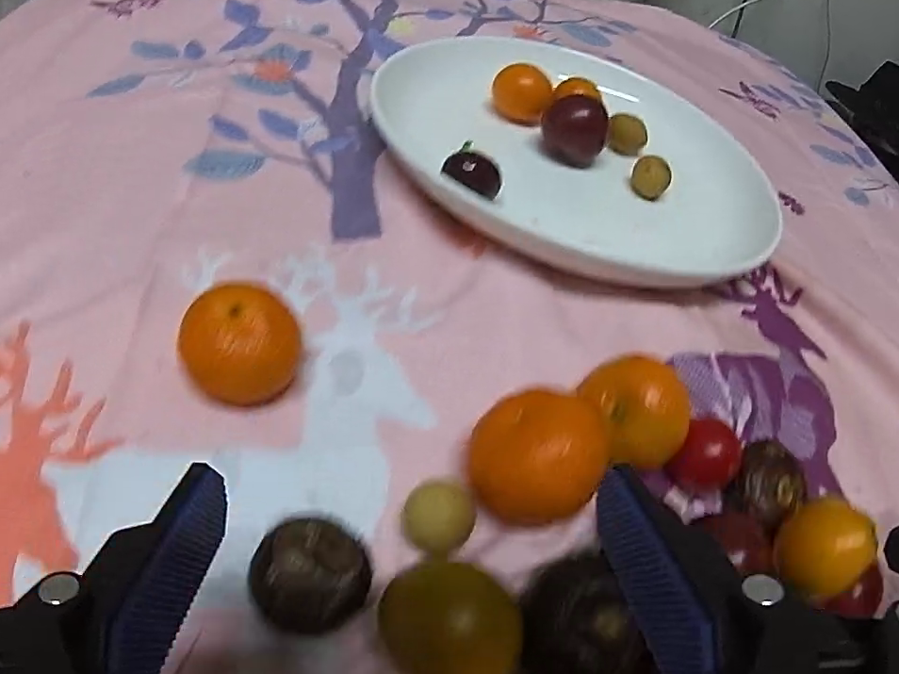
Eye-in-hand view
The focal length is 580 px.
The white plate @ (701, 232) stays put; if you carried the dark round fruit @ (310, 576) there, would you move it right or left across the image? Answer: Right
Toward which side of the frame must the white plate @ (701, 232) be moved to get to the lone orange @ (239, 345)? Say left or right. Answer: Left
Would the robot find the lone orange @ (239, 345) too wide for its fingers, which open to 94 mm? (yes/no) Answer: No
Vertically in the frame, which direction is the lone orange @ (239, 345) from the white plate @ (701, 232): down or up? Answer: Down
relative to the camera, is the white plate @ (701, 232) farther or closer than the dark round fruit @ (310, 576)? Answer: Farther
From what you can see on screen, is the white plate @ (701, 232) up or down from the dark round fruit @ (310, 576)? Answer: Up
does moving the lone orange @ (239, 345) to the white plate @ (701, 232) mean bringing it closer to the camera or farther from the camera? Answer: Farther
